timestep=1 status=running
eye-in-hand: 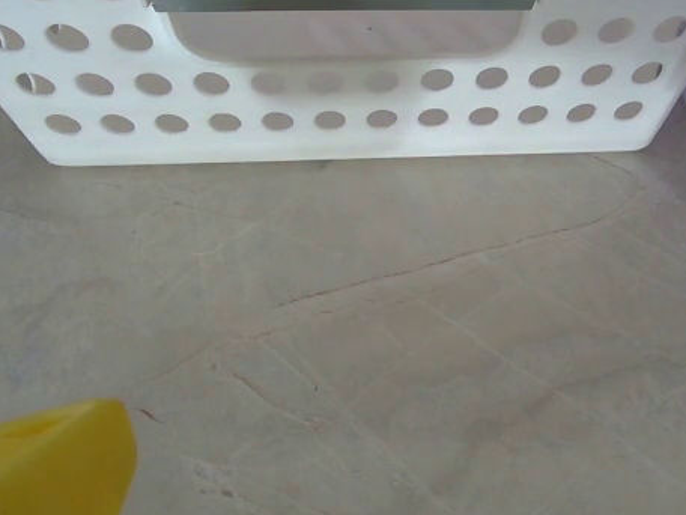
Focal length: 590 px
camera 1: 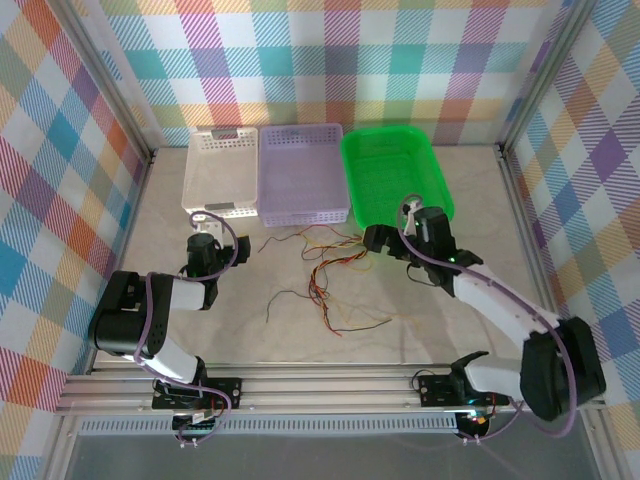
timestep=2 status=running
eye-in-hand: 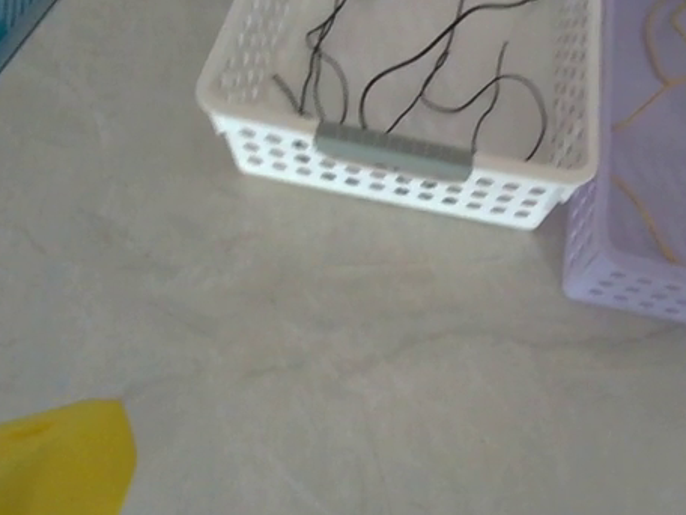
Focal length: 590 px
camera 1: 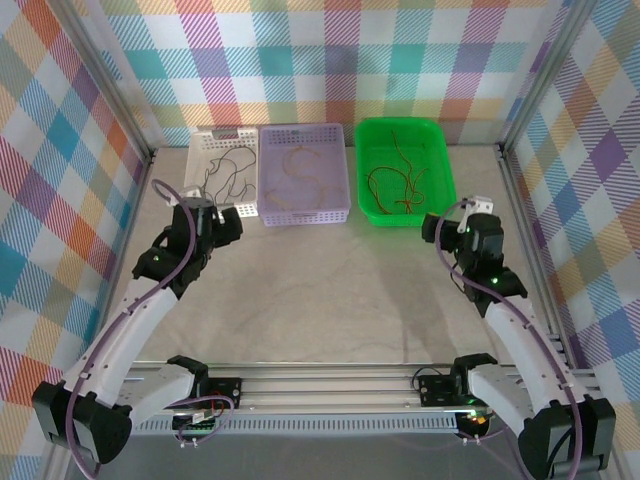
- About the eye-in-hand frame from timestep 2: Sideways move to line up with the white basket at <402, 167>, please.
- 11 mm left
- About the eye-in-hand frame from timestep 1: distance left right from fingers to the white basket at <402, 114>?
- 6 mm left
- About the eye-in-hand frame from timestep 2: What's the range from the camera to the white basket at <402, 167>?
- 302 mm
